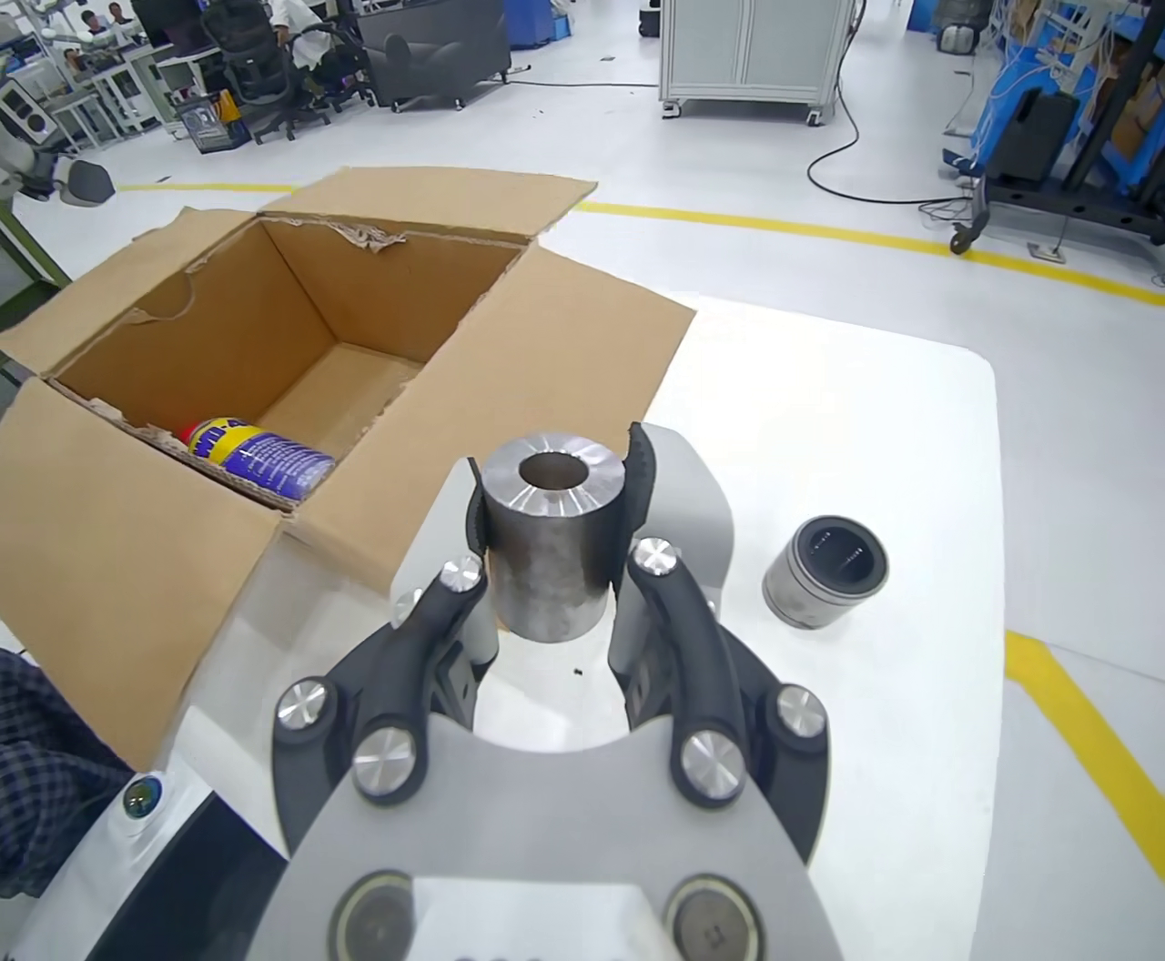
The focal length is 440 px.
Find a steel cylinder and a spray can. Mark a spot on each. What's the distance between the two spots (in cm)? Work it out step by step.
Steel cylinder: pixel (548, 545), depth ≈ 10.5 cm
Spray can: pixel (248, 451), depth ≈ 34.3 cm
Gap across the image ≈ 25.0 cm
Depth gap = 34.3 - 10.5 = 23.8 cm
Straight-line distance = √(gap across the image² + depth gap²) = √(25.0² + 23.8²) = 34.5 cm
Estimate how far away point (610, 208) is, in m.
1.914
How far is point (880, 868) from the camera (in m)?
0.209
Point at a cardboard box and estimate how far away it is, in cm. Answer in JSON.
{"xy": [386, 318], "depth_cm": 43.9}
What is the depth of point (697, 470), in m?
0.100
